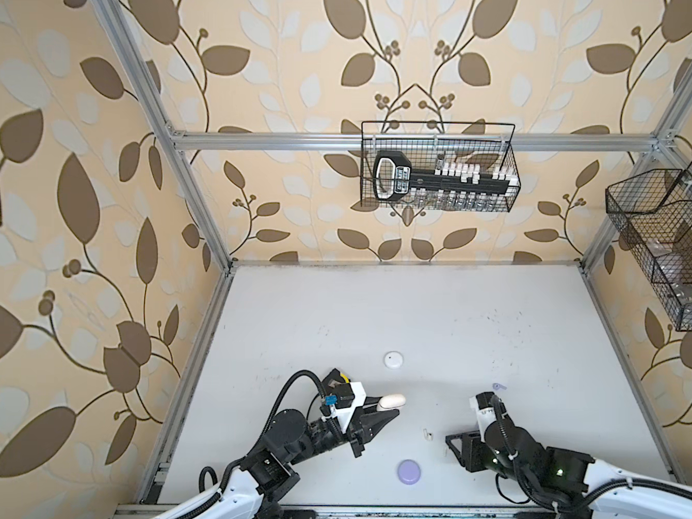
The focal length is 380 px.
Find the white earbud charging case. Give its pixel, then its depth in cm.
(393, 359), 98.4 cm
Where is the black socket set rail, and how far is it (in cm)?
(394, 179), 85.7 cm
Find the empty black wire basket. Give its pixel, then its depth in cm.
(684, 219), 82.4 cm
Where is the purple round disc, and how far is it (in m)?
(408, 472), 0.817 m
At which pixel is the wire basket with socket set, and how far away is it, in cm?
(405, 166), 82.6 cm
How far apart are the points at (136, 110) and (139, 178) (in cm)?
16.0
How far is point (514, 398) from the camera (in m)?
0.979
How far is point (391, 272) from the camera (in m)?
1.216
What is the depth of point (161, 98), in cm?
87.9
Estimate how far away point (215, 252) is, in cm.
120.4
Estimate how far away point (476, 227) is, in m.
1.162
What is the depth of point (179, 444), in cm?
87.7
